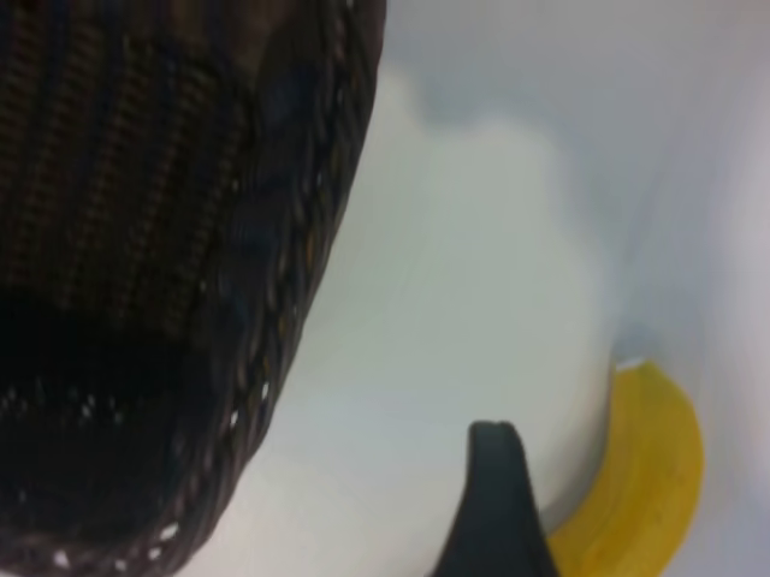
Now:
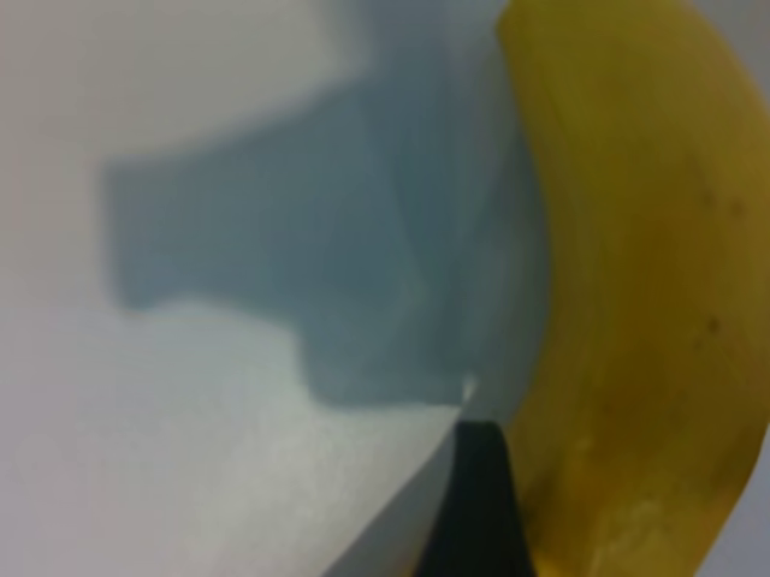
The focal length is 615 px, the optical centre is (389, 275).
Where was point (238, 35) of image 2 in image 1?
[506, 329]
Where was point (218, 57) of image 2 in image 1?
[495, 335]
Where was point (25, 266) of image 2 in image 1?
[382, 388]
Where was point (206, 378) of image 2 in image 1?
[432, 465]
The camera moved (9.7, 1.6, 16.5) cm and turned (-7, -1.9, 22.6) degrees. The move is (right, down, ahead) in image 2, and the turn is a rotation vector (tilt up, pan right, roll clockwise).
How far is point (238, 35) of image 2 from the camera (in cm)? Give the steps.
Match in image 1: (506, 329)
Lens distortion: small
Without the rotation = (506, 329) rotated by (7, 1.9, -22.6) degrees = (524, 202)
Parallax in x = 524 - 238 = 286 px
Pixels from centre = 524 - 389 = 135 px
Depth = (focal length * move right - pixels from centre * move ahead) / parallax = (615 * 9.7 - 135 * 16.5) / 286 = (5965.5 - 2227.5) / 286 = 3738 / 286 = 13.1 cm
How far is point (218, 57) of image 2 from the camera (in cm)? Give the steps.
Match in image 1: (495, 335)
Lens distortion: small
Without the rotation = (495, 335) rotated by (7, 1.9, -22.6) degrees = (516, 212)
Parallax in x = 516 - 218 = 298 px
Pixels from centre = 516 - 389 = 127 px
Depth = (focal length * move right - pixels from centre * move ahead) / parallax = (615 * 9.7 - 127 * 16.5) / 298 = (5965.5 - 2095.5) / 298 = 3870 / 298 = 13.0 cm
